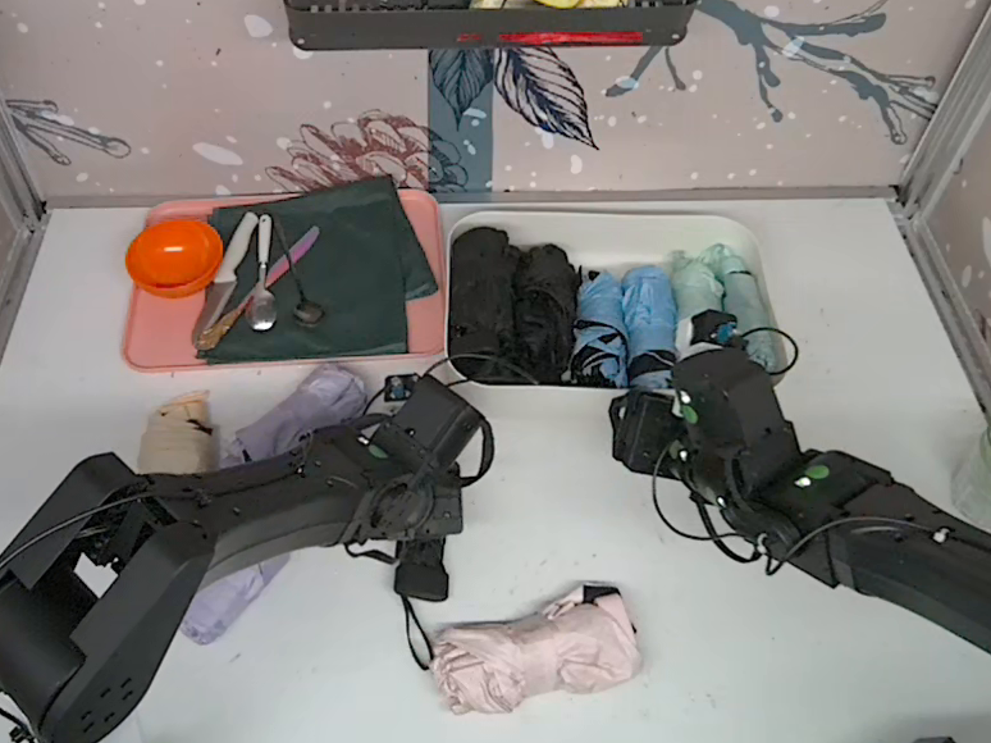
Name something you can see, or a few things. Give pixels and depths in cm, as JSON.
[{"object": "blue patterned folded umbrella", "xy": [602, 314], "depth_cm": 104.9}, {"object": "black loose umbrella", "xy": [540, 285], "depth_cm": 105.0}, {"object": "pink folded umbrella", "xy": [589, 638], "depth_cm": 81.4}, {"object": "dark green cloth napkin", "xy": [364, 229], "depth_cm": 119.6}, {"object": "iridescent ornate butter knife", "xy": [225, 324], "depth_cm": 109.9}, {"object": "pink plastic tray", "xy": [191, 208], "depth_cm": 122.0}]
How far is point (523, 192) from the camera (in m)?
1.27
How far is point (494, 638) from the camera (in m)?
0.81
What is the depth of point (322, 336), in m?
1.08
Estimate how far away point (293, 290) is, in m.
1.13
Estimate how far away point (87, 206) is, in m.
1.25
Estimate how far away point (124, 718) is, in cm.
49.8
